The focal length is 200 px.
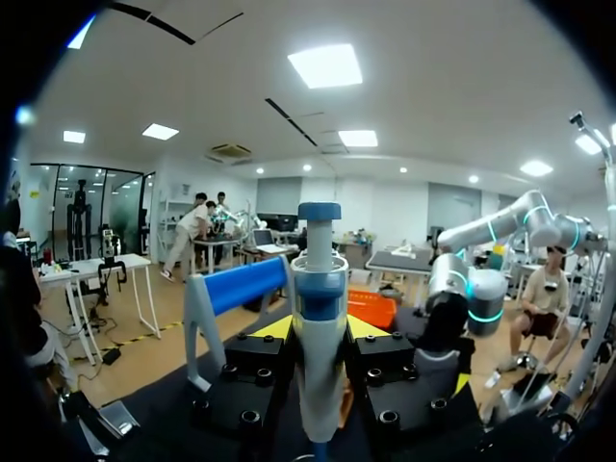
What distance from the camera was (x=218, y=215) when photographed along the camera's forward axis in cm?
281.6

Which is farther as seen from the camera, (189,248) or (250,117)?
(189,248)

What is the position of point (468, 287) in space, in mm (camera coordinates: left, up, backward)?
(-347, -107, -373)

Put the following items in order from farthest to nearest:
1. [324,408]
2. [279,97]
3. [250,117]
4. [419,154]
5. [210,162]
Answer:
[210,162]
[419,154]
[250,117]
[279,97]
[324,408]

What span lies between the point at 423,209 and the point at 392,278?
7.217ft

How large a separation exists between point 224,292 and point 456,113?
288.3cm

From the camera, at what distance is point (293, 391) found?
1.179 ft

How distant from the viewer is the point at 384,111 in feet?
7.09

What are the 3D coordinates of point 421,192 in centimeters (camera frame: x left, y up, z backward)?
(-275.7, 131.7, -489.7)

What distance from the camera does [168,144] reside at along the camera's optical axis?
3.01 meters

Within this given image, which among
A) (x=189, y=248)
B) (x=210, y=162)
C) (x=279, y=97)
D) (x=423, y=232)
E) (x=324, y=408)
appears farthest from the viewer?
(x=423, y=232)

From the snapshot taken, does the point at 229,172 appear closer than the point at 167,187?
No

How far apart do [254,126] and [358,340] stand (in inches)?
135.55

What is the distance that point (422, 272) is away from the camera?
180.6cm

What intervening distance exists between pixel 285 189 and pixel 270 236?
3.55 meters

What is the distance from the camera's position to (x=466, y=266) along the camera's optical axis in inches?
16.42

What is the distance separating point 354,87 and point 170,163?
4179mm

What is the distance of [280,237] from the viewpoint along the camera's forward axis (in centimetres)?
583.1

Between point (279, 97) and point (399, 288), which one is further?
point (399, 288)

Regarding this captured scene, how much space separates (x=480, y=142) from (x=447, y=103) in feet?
4.03

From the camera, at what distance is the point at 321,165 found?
15.203ft

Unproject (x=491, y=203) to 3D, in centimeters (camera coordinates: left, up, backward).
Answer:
(-497.2, 107.9, -424.3)

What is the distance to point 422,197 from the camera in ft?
16.08
